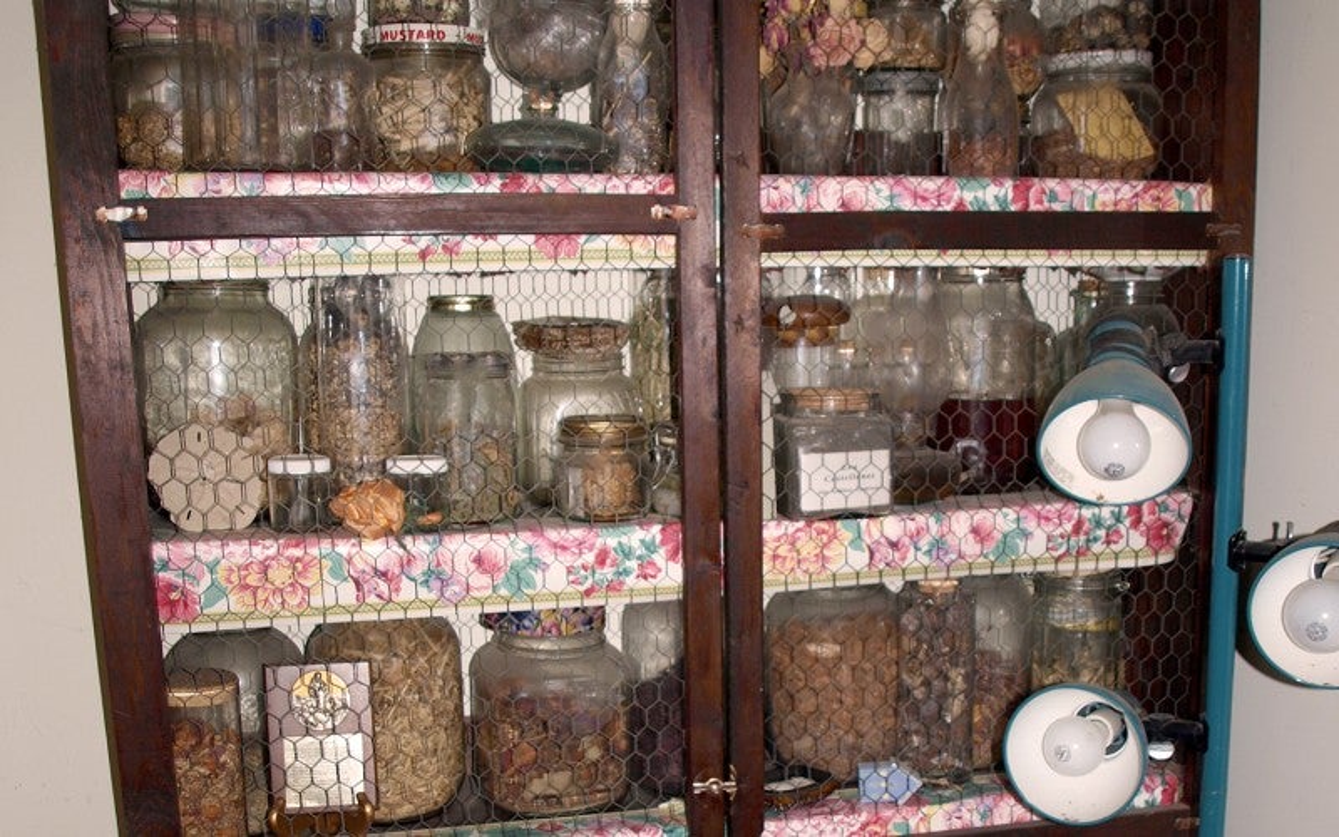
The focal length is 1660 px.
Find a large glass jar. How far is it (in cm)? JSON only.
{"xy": [357, 377], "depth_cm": 154.9}
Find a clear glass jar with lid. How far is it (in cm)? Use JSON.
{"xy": [551, 712], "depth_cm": 158.1}
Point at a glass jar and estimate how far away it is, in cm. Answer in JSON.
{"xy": [990, 377], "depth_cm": 168.9}
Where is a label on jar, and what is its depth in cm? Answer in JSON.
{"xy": [846, 481], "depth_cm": 157.1}
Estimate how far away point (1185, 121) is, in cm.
164.7
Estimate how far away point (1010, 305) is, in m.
1.694
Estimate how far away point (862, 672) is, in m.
1.631
